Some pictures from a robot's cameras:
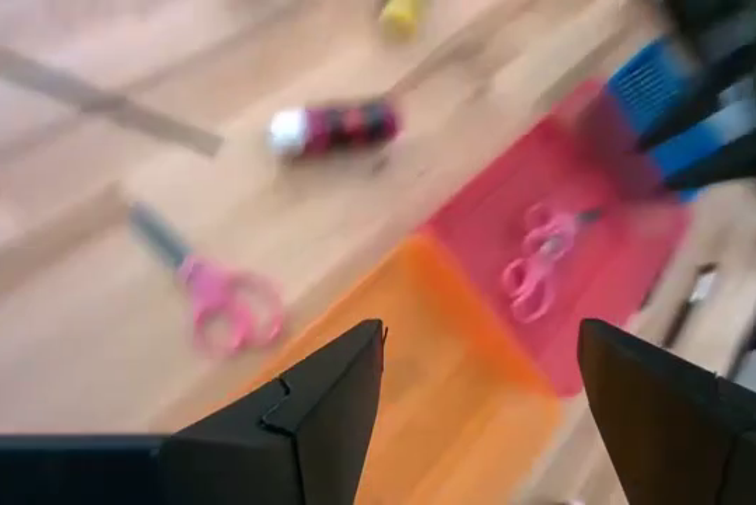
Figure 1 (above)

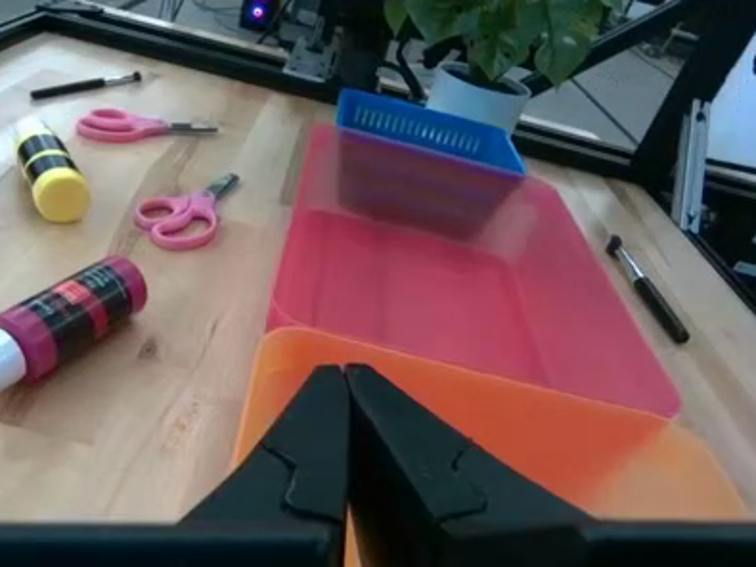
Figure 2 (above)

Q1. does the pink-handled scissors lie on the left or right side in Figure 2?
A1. left

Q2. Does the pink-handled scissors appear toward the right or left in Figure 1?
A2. right

